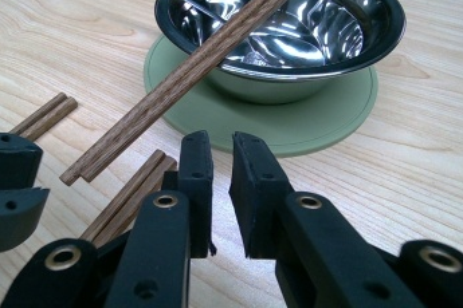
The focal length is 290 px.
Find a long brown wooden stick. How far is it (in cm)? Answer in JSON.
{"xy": [256, 10], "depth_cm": 15.2}
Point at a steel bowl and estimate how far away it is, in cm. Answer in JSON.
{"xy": [334, 30], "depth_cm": 18.8}
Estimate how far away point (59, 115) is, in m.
0.187
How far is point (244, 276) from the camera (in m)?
0.128
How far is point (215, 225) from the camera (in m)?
0.142
